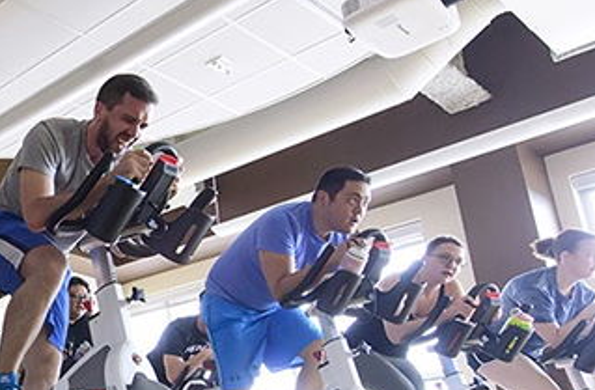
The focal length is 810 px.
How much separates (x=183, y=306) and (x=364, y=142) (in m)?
3.18

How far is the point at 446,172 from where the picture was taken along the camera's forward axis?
25.4 ft

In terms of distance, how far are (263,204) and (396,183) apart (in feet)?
4.50

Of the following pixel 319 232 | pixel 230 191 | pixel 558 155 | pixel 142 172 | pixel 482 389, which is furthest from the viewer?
pixel 230 191

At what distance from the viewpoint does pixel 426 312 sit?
3612mm

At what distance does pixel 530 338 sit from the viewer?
421 centimetres

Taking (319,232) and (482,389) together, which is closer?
(319,232)

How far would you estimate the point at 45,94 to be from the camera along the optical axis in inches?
210

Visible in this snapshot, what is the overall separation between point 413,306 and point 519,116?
3985mm

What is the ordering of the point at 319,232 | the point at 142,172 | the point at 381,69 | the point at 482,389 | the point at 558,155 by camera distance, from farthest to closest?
the point at 558,155 > the point at 381,69 > the point at 482,389 > the point at 319,232 > the point at 142,172

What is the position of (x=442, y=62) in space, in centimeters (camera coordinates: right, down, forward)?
(101, -95, 607)

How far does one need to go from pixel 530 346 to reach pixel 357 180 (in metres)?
1.71

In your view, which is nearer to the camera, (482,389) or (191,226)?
(191,226)

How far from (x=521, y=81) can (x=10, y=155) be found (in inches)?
173

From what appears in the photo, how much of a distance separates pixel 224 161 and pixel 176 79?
4.90 ft

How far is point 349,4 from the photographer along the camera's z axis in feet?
15.8

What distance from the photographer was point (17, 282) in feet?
7.28

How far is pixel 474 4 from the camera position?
591 cm

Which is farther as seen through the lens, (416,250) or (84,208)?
(416,250)

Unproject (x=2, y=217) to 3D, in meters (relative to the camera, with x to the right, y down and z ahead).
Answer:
(-0.83, 0.06, 2.18)

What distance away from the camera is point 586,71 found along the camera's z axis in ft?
22.7

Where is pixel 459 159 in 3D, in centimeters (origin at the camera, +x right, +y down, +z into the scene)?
(133, -30, 719)

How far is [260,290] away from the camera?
2.97 meters
